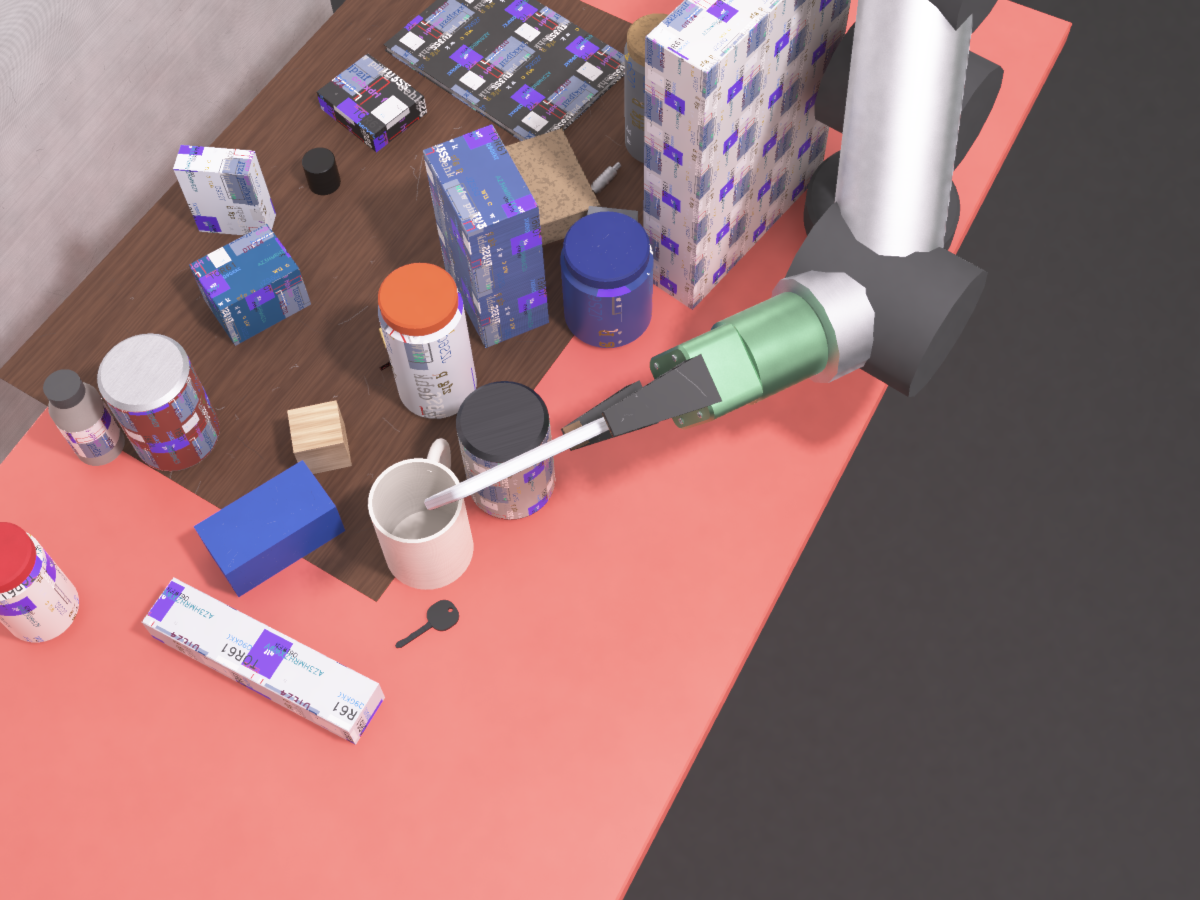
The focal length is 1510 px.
1. Order the box at pixel (x=372, y=102) and the mug at pixel (x=415, y=521) by distance to the camera: which is closest? Answer in a sentence.
Pretty sure it's the mug.
2. I want to know how far the bottle at pixel (x=83, y=418) is from the jar at pixel (x=427, y=339). Tell me briefly.
30 cm or so.
3. Find the depth of the bottle at pixel (x=83, y=418). Tell me briefly.
About 124 cm.
4. How far does pixel (x=588, y=103) lie from the point of view of this shot? Tell me briefly.
About 148 cm.
5. Estimate the true distance between pixel (x=324, y=437) and the mug at pixel (x=415, y=521). Tell me briefly.
About 10 cm.
